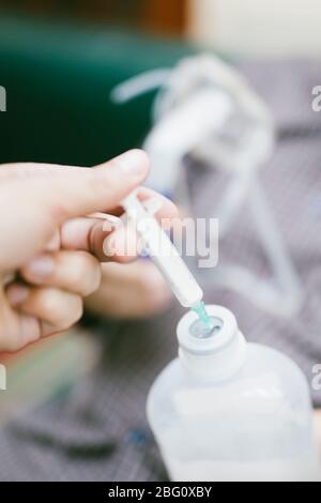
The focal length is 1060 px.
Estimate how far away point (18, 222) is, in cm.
53.8
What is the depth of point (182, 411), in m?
0.601
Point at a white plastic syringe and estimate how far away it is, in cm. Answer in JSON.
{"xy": [164, 254], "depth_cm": 55.4}
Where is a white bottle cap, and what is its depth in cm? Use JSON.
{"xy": [212, 346], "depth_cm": 55.9}
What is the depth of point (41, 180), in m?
0.544
